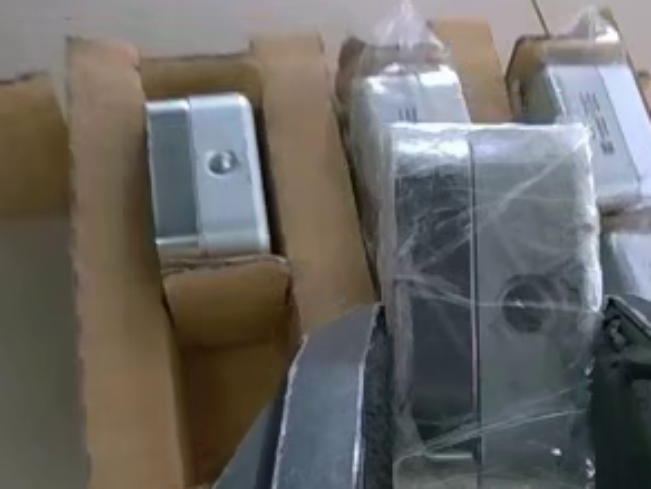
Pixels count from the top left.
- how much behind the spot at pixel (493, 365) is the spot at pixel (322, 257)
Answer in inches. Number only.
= 3.6
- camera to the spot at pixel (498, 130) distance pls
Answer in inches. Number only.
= 4.2
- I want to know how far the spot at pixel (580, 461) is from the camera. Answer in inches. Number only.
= 3.7
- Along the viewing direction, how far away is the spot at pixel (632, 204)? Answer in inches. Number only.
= 7.5
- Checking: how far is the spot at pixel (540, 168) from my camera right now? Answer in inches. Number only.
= 4.0
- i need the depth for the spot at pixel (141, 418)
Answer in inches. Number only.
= 6.7
